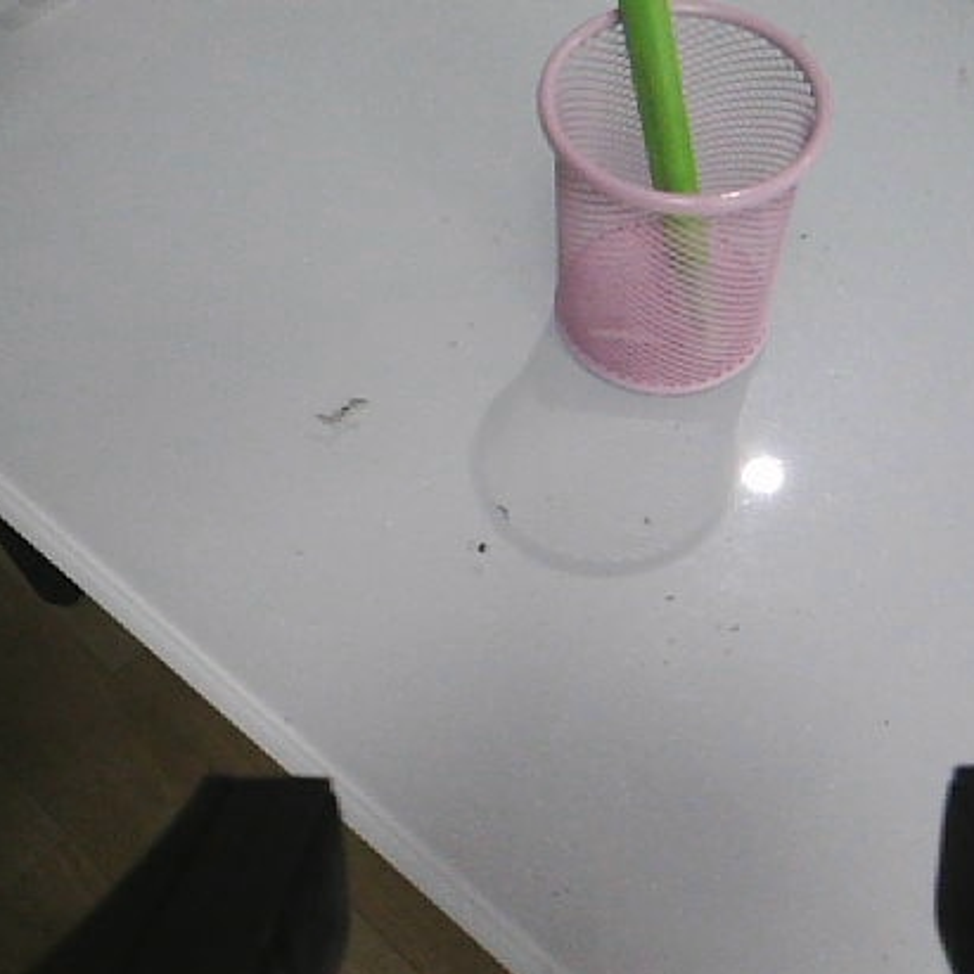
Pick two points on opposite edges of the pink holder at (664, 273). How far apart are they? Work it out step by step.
True size: about 7.5 cm
Edge pixels: (556, 207), (795, 188)
Size in pixels = sqrt((795 - 556)^2 + (207 - 188)^2) = 240 px
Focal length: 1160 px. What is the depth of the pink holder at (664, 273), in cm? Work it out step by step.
Depth = focal length * true size / size in pixels = 1160 * 7.5 / 240 = 36.2 cm
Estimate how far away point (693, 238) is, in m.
0.352
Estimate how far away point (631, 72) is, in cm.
38.1
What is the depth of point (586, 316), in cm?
40.3
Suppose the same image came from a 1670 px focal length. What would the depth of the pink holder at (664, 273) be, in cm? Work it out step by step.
Depth = focal length * true size / size in pixels = 1670 * 7.5 / 240 = 52.2 cm
